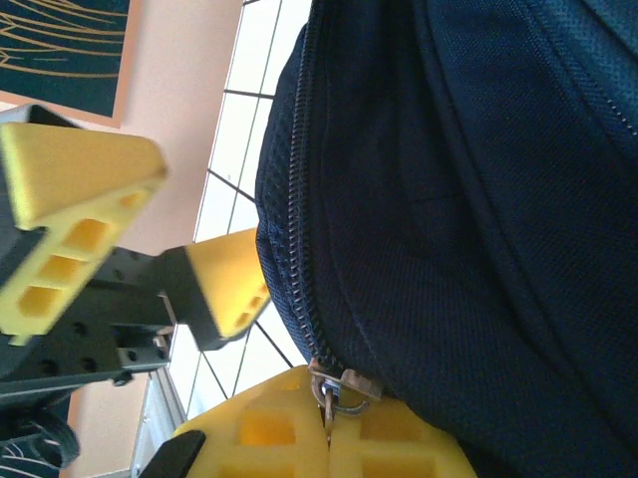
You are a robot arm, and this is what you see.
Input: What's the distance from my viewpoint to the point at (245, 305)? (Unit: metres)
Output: 0.208 m
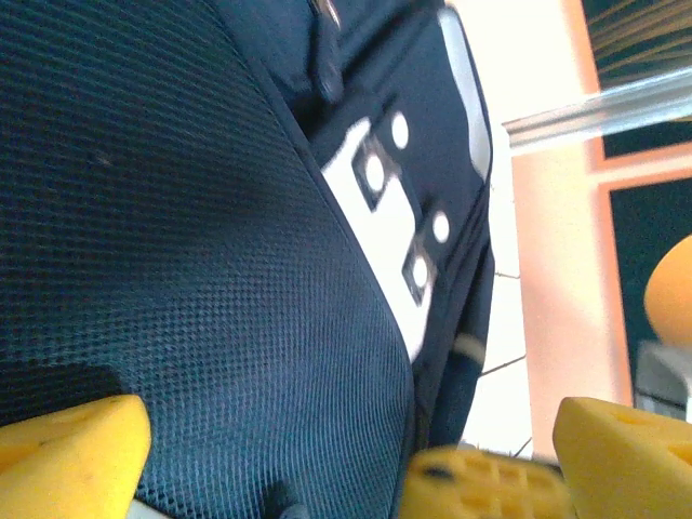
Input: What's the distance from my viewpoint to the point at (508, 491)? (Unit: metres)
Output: 0.158 m
